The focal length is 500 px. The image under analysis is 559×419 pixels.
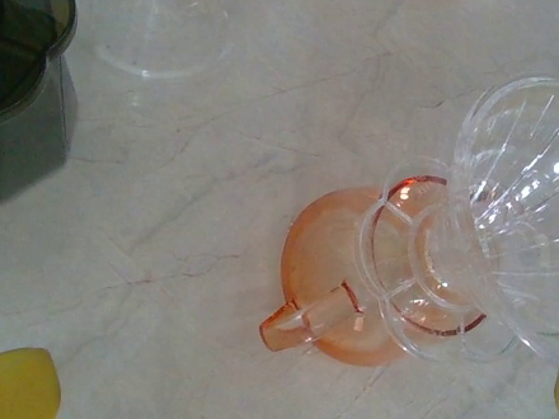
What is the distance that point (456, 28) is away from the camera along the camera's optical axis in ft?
1.304

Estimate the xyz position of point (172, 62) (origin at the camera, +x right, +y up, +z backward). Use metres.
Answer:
(-0.066, 0.090, -0.306)

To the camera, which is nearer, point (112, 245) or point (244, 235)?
point (112, 245)

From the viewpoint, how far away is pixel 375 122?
345mm

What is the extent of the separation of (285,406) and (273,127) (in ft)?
0.541

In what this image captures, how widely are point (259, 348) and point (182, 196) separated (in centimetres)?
9.5

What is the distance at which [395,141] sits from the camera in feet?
1.138

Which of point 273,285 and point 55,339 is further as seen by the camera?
point 273,285

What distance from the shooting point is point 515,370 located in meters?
0.330

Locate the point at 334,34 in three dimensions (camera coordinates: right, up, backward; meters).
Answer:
(0.040, 0.126, -0.354)

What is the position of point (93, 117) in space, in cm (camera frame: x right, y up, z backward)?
(-10.4, 5.2, -28.1)

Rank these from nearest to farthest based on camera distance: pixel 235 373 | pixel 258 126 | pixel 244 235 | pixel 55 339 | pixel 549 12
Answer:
pixel 55 339 < pixel 235 373 < pixel 244 235 < pixel 258 126 < pixel 549 12

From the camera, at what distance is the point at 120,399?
25.0 centimetres

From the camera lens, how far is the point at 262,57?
32.8 cm

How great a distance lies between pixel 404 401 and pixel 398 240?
0.130 m

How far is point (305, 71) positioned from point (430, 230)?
0.165 m

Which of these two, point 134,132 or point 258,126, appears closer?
point 134,132

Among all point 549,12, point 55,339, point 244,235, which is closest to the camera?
point 55,339

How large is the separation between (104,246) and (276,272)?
0.095m

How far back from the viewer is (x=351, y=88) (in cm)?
34.6

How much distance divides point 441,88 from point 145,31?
21.9 cm

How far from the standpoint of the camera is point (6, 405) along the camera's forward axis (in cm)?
8.2

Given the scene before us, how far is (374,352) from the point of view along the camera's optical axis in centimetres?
29.2
